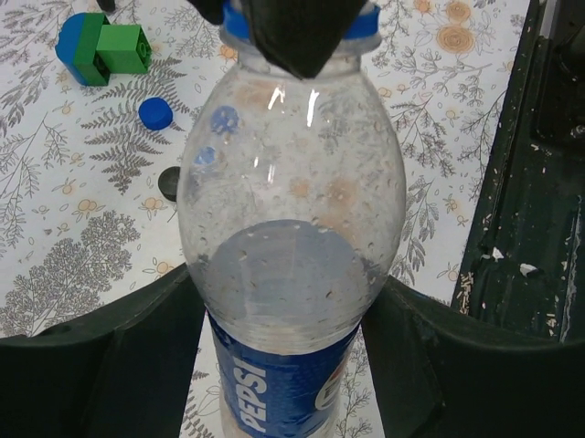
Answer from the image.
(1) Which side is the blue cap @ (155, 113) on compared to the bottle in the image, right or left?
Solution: left
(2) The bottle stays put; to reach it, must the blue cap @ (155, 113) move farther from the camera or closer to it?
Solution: closer
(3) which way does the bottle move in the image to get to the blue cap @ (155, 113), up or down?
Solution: up
